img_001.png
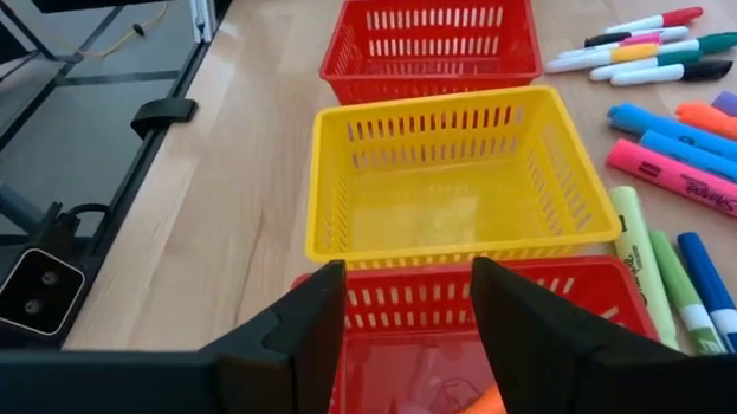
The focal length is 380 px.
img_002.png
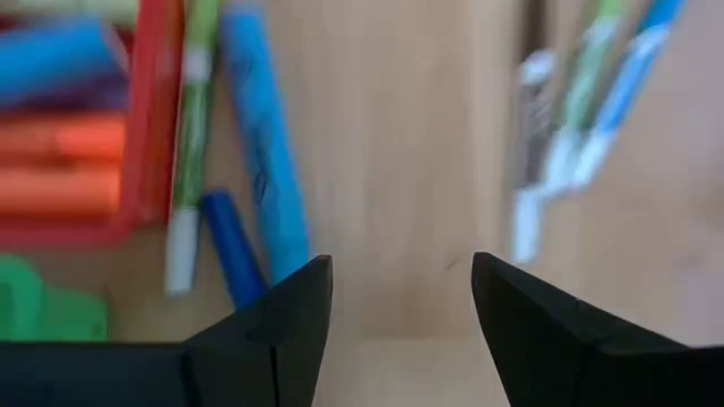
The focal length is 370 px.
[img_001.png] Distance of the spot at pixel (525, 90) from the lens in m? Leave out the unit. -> 0.236
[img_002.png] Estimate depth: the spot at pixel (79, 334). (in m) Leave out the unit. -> 0.109
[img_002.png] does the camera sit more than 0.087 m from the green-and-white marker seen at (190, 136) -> yes
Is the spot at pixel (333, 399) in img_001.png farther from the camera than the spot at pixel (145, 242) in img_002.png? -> yes
